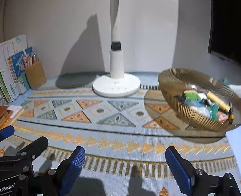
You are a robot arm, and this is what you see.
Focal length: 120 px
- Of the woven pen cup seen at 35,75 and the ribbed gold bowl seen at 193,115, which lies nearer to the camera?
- The ribbed gold bowl
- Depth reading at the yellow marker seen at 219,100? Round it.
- 0.23 meters
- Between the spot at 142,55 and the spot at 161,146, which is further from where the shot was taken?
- The spot at 142,55
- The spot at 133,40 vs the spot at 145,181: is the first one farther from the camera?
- Yes
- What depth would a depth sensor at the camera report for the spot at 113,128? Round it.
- 0.24 meters
